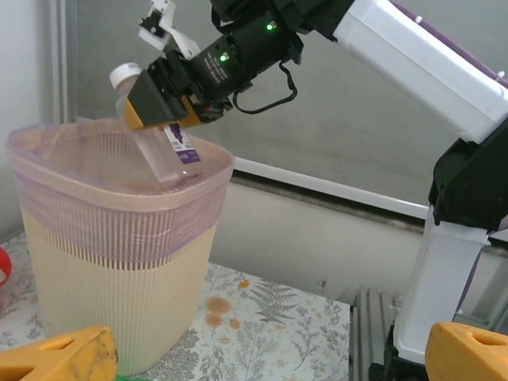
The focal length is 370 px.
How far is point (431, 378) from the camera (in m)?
0.092
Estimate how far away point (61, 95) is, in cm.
81.0
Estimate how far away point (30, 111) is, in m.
0.781
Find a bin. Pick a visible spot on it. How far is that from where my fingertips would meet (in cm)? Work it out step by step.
Where the fingertips would meet: at (271, 343), depth ~ 9.3 cm
Bin: at (118, 262), depth ~ 42.5 cm
Ahead = object depth - fingertip depth = 42.5 - 9.3 = 33.2 cm
Right of the fingertips ~ -17.0 cm
Down from the fingertips ~ 3.0 cm
Distance = sqrt(ahead**2 + right**2 + down**2) = sqrt(33.2**2 + (-17.0)**2 + 3.0**2) = 37.4 cm
